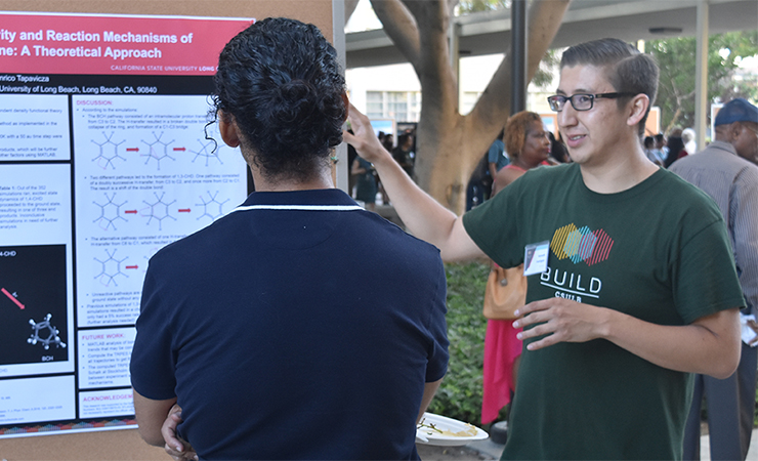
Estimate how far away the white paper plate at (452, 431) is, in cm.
323.0
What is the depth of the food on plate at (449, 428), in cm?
324.6
